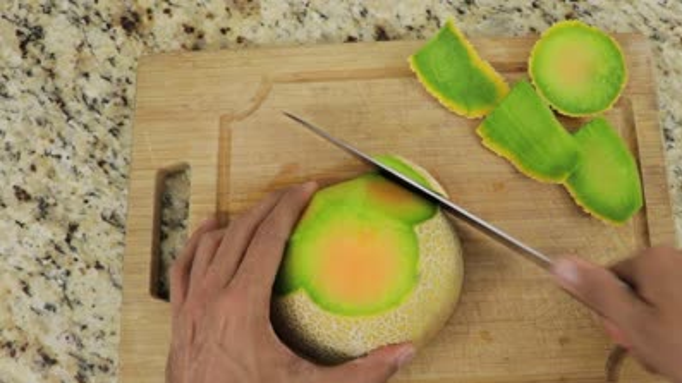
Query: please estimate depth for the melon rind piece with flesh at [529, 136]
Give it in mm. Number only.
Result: 887
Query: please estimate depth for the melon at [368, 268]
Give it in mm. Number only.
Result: 804
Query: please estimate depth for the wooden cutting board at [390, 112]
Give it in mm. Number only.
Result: 913
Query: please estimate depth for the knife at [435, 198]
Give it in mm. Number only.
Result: 832
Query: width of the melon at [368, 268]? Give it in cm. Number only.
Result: 14.7
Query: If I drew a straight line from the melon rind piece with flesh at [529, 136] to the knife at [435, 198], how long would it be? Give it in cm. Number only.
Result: 10.1
